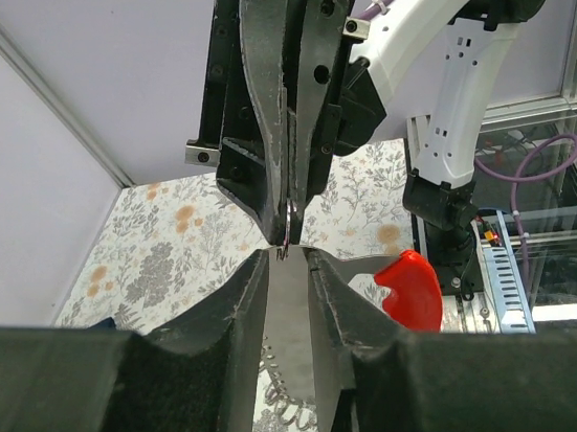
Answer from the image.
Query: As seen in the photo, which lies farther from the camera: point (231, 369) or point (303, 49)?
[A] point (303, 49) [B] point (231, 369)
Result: A
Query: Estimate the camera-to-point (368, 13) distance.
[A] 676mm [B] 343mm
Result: B
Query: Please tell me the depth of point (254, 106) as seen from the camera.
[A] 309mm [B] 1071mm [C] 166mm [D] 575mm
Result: C
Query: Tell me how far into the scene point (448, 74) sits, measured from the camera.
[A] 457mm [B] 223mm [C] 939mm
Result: A
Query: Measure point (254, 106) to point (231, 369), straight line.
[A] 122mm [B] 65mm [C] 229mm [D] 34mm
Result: A
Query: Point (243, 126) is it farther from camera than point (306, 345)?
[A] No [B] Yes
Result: B
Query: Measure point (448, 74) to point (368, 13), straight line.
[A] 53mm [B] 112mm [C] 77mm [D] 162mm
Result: D
